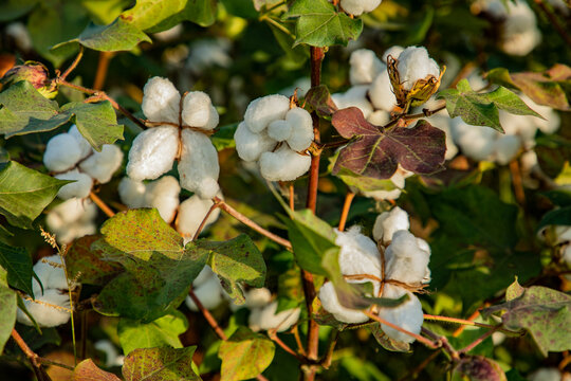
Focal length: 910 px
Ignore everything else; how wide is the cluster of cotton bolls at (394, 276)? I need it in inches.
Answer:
2.7
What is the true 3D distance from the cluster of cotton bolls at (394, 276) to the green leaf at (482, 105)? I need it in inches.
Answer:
4.5
